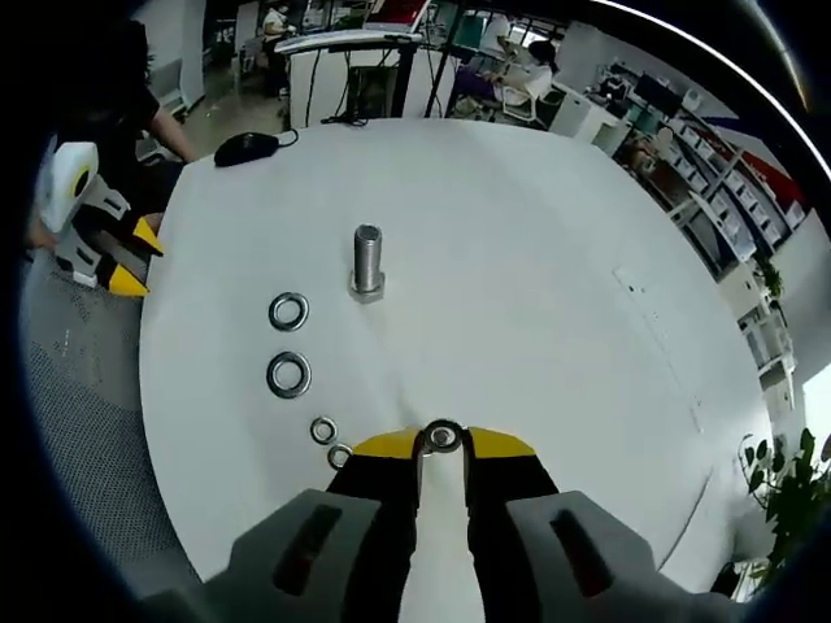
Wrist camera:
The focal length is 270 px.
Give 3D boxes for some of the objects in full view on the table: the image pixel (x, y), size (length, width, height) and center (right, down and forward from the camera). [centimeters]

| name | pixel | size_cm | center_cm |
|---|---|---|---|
| metal bolt | [368, 280] | [2.6, 2.1, 6.7] | [-3.5, -3.1, 20.2] |

